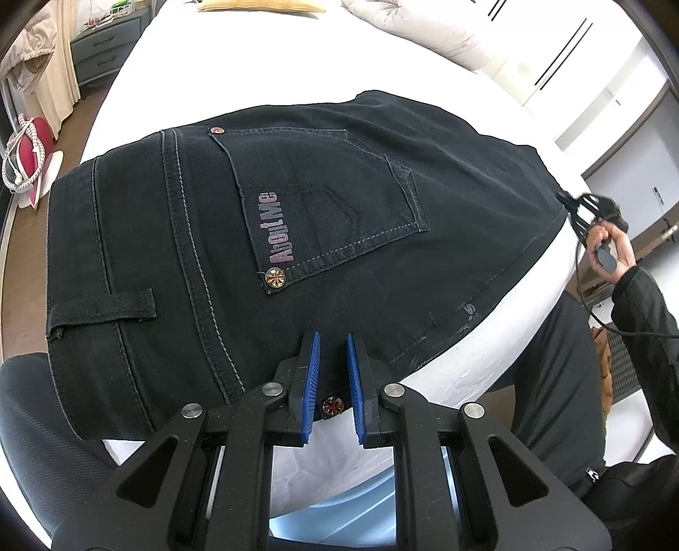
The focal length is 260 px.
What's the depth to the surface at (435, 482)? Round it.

4cm

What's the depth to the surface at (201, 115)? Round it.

21cm

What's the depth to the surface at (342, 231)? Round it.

15cm

